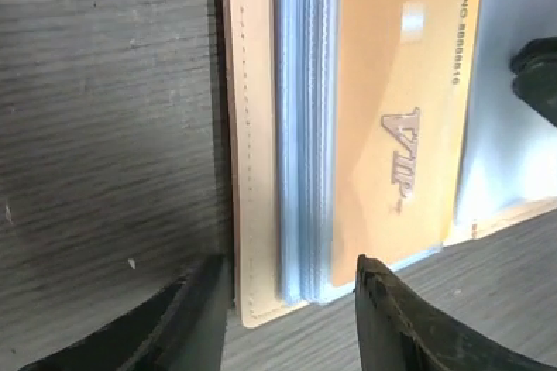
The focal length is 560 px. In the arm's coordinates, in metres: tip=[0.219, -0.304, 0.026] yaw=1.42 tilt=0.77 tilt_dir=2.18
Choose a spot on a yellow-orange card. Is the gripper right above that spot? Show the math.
Yellow-orange card: pixel (406, 27)
Going straight down, the gripper lands at: (270, 254)
Offset right in the image ≈ 0.036 m
Offset up in the image ≈ 0.061 m
Image right, in the arm's axes = (cos(yaw), sin(yaw)) = (cos(1.42), sin(1.42)) = (0.150, 0.989)
Image up, in the arm's axes = (-sin(yaw), cos(yaw)) = (-0.989, 0.150)
Move = offset right × image right + offset up × image up = 0.036 × (0.150, 0.989) + 0.061 × (-0.989, 0.150) = (-0.055, 0.045) m
New position = tip + move = (0.219, -0.304) + (-0.055, 0.045) = (0.164, -0.259) m
Distance to move = √((-0.055)² + 0.045²) = 0.071 m
Lined up (within 0.02 m)? 0.071 ≥ 0.02, so no
